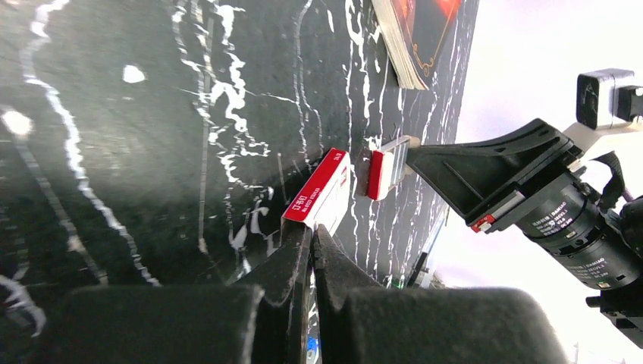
Q: Next, the distance between the point at (130, 140) and the point at (469, 85). Report lengths in centimetres. Return JSON.
A: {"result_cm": 64.0}
Q: Could you estimate how far the point at (469, 85) is from the camera? Report lengths in centimetres. Return JSON.
A: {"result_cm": 60.3}
Q: Between the point at (464, 272) and the point at (145, 252), what's closest to the camera? Return JSON.
A: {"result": "point at (145, 252)"}
Q: the camera and the point at (44, 72) less than 20 cm apart? Return JSON.
A: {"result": true}
